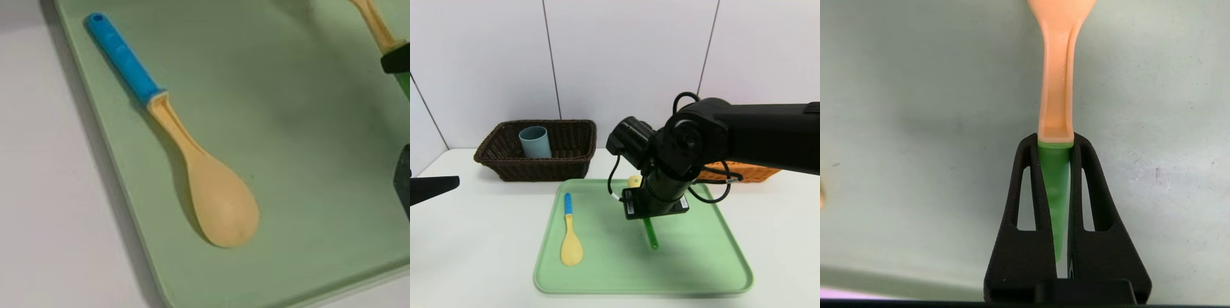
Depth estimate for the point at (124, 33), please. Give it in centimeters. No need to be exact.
43 cm.
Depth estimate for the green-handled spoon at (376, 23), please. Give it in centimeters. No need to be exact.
44 cm.
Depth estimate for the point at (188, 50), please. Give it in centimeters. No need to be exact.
44 cm.
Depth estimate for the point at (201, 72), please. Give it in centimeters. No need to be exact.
44 cm.
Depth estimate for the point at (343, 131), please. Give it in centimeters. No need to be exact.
45 cm.
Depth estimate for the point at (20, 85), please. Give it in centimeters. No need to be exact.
39 cm.
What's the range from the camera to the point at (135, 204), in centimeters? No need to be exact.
38 cm.
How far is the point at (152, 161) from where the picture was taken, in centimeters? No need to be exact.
39 cm.
